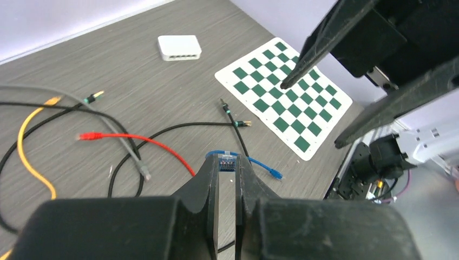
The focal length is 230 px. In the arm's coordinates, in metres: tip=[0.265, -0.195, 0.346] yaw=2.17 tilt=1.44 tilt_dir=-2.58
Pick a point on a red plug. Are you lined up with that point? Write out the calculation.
Red plug: pixel (91, 135)
Spot straight below the gripper: (177, 235)
Gap right in the image ≈ -0.177 m
Gap up in the image ≈ 0.156 m
Image right, in the arm's axes = (cos(yaw), sin(yaw)) = (cos(2.17), sin(2.17)) = (-0.564, 0.826)
Image up, in the arm's axes = (-sin(yaw), cos(yaw)) = (-0.826, -0.564)
Move = gap right · image right + gap up · image up = -0.177 · (-0.564, 0.826) + 0.156 · (-0.826, -0.564) = (-0.029, -0.234) m
Target = tip + move = (0.265, -0.195) + (-0.029, -0.234) = (0.236, -0.429) m
Distance to move = √((-0.029)² + (-0.234)²) = 0.236 m
Lined up (within 0.02 m)? 0.236 ≥ 0.02, so no
